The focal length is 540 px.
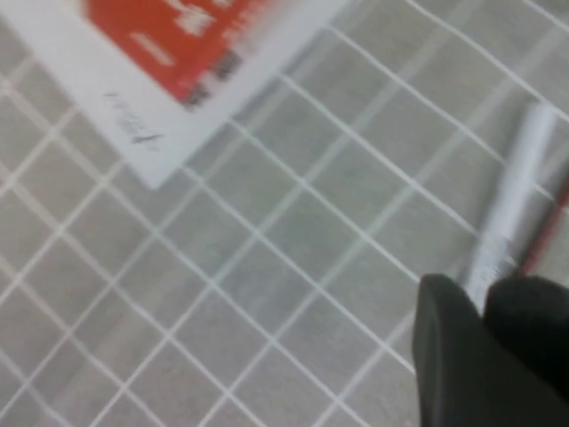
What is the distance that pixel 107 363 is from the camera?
0.321 m

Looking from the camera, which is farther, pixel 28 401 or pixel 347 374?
pixel 28 401

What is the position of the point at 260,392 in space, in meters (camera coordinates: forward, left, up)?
(0.303, 0.010, -0.097)

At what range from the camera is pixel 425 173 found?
0.301m

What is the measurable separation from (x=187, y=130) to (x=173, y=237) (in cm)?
6.6

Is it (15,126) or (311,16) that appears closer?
(311,16)

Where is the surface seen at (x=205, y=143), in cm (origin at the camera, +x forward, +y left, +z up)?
(32.6, 4.3, 4.6)

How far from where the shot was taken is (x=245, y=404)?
0.996 feet

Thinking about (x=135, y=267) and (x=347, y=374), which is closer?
(x=347, y=374)

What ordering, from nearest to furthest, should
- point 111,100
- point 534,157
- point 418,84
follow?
point 534,157
point 418,84
point 111,100

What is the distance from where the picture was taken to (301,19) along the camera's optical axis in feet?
1.062

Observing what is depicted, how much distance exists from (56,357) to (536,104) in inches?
12.20

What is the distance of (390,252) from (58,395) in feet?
0.702

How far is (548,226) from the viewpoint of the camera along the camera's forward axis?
11.18 inches

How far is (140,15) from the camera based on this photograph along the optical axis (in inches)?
13.17

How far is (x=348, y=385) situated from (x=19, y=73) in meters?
0.286

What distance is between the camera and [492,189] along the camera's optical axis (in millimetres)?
293

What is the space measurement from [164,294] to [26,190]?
114mm

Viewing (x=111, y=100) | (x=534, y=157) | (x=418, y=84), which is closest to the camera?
(x=534, y=157)

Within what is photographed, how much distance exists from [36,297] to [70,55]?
0.155m

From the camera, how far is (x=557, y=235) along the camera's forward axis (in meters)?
0.285

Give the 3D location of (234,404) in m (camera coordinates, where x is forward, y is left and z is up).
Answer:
(0.305, 0.024, -0.104)

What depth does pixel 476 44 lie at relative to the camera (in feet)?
1.001
